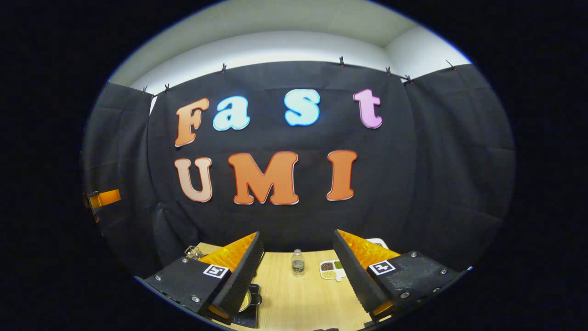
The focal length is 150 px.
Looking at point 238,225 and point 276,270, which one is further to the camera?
point 238,225

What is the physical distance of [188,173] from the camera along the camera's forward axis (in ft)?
2.295

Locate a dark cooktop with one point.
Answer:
(243, 316)

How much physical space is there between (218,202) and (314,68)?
1.006m

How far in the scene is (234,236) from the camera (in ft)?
2.493

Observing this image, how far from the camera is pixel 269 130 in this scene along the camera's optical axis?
0.686m

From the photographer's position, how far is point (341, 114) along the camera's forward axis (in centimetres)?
70.3

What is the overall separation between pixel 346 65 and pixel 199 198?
1.266 metres

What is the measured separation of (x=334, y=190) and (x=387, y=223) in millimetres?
475

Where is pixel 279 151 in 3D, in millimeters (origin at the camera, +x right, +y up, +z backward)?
(-70, 98, -706)

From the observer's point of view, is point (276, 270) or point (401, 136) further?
point (401, 136)

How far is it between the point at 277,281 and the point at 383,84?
51.75 inches

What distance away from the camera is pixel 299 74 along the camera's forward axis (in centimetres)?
64.8

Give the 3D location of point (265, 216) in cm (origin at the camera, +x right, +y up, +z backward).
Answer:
(-15.6, -29.4, -75.6)

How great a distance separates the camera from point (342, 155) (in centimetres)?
71.6

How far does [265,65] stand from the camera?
0.618 m

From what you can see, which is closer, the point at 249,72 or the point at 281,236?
the point at 249,72

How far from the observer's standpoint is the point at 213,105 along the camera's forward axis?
65.5cm
